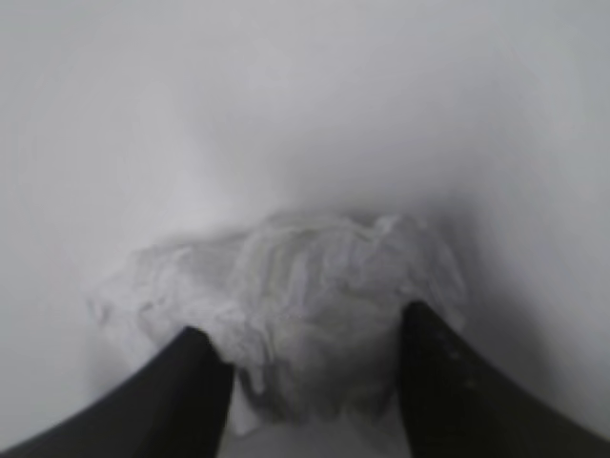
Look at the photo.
dist the crumpled white tissue wad @ <287, 305> to the white table @ <305, 95> in meters? Round it. Number only.

0.06

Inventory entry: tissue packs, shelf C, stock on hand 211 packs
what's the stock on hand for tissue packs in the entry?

211 packs

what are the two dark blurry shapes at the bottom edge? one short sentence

They look like the gripper's two fingertips.

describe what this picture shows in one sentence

A blurry close-up of two dark gripper fingers at a crumpled, whitish, tissue-like wad on a plain pale surface.

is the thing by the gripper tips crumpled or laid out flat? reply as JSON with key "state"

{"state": "crumpled"}

